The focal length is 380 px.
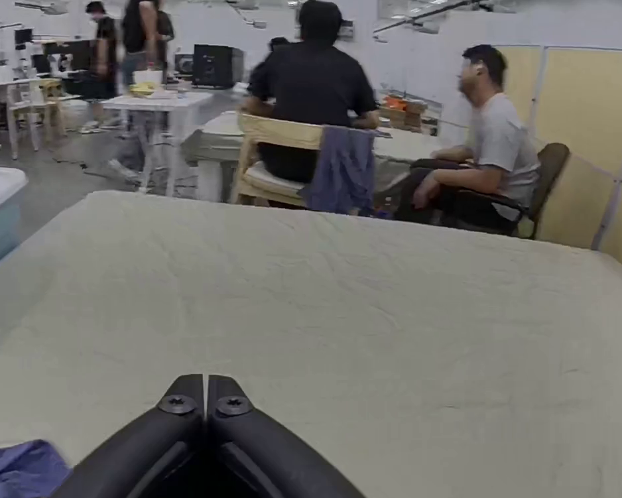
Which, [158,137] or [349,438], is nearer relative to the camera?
[349,438]

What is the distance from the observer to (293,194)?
1.518m

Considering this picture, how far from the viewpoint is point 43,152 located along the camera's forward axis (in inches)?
116.66

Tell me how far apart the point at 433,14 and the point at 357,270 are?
25.788ft

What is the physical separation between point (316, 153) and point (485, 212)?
0.792m

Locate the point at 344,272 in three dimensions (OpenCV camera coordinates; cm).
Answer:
(7.8, 5.5, 87.3)

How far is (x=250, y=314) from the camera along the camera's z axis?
0.681 meters

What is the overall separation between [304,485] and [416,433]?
51.4 centimetres

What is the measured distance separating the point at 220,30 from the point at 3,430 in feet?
25.838

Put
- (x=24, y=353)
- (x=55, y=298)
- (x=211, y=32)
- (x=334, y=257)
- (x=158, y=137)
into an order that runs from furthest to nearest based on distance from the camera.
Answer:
1. (x=211, y=32)
2. (x=158, y=137)
3. (x=334, y=257)
4. (x=55, y=298)
5. (x=24, y=353)

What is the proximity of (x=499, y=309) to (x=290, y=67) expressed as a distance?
45.41 inches

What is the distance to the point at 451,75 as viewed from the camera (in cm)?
351.7

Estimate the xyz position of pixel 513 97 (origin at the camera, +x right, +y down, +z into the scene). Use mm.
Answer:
(1651, -1102, 2595)

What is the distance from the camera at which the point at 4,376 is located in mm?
407

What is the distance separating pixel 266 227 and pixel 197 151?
1.307 m

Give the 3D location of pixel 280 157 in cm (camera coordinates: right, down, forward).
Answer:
(-11.4, -36.5, 148.2)

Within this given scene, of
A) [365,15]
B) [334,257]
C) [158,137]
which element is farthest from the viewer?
[365,15]

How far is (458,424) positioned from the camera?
529mm

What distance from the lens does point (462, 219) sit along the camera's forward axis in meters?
1.598

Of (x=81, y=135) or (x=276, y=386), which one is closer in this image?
(x=276, y=386)

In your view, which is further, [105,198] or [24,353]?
[105,198]

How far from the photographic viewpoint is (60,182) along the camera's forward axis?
2369 mm

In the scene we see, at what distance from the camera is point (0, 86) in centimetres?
227.7
